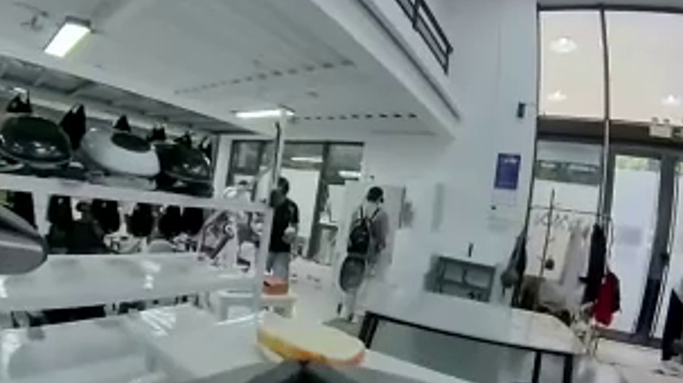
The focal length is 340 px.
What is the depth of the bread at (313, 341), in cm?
47.8
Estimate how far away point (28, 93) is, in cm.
129.4
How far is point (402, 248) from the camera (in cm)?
448.9
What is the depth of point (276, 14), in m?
2.454
